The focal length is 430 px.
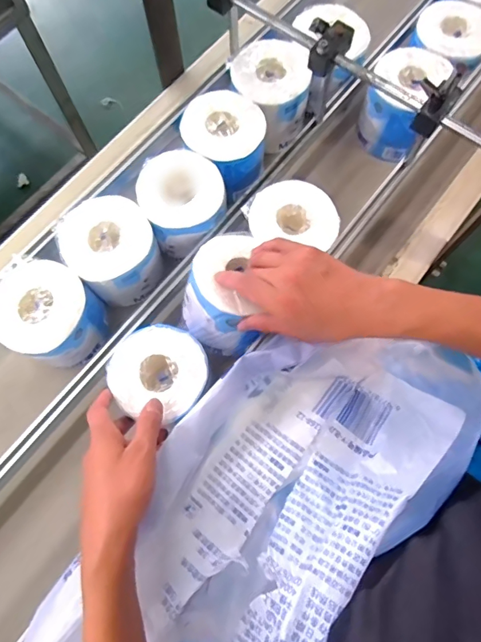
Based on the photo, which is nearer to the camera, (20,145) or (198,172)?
(198,172)

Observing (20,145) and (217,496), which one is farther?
(20,145)

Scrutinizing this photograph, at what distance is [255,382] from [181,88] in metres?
0.554

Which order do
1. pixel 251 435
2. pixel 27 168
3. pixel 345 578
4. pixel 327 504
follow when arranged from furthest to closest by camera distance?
pixel 27 168
pixel 251 435
pixel 327 504
pixel 345 578

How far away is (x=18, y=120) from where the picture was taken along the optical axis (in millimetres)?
2000

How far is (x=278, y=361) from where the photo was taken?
1.420 ft

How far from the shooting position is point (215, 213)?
547mm

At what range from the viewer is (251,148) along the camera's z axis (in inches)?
22.50

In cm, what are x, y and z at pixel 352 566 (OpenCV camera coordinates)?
(8.9, 19.5, 34.1)

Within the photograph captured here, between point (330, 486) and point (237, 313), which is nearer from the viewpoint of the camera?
point (330, 486)

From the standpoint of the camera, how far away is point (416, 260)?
64.6 cm

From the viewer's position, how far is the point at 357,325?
0.397m

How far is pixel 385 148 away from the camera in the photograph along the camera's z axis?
66.9cm

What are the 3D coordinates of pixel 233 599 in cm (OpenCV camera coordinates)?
(-0.6, 26.8, 41.4)

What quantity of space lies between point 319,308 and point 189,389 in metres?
0.181

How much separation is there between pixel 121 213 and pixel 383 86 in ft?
1.117

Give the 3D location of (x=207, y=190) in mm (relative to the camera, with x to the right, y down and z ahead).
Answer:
(-42, -165, 544)

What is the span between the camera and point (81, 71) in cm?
224.4

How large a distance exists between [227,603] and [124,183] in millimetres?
558

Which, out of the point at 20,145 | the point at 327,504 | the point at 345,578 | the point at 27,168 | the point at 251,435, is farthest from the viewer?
the point at 20,145

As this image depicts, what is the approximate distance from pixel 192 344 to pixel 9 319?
219 mm

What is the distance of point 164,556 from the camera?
1.345ft

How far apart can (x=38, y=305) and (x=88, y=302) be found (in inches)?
2.28
